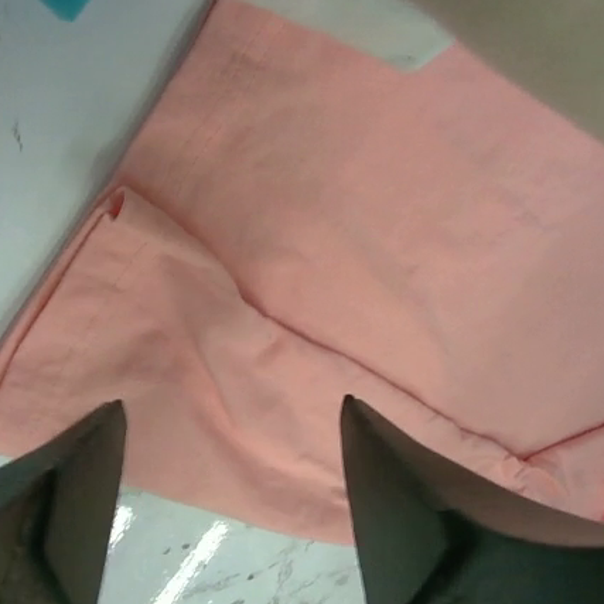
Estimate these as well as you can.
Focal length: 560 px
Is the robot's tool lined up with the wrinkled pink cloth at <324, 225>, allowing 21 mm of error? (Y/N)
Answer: N
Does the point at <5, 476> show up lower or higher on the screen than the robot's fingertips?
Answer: lower
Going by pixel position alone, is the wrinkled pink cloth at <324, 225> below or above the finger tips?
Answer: above
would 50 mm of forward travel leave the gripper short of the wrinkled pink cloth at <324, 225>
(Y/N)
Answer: Y
